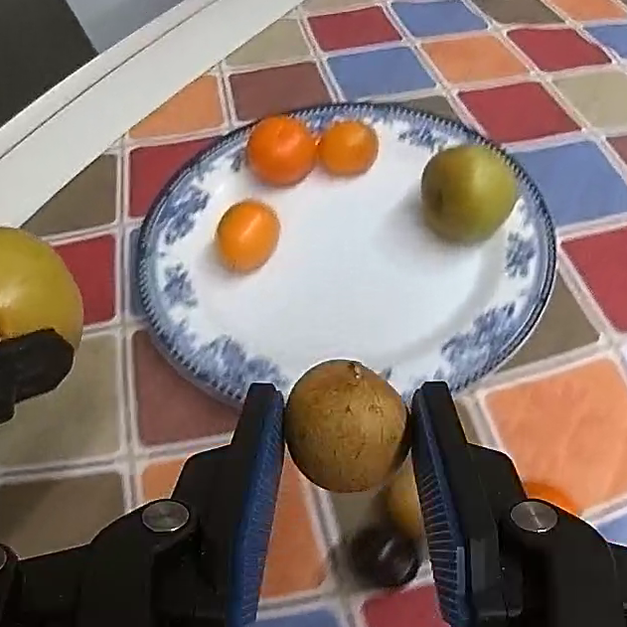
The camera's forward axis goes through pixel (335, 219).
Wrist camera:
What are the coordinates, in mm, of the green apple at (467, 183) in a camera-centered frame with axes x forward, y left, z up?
[290, -57, 26]
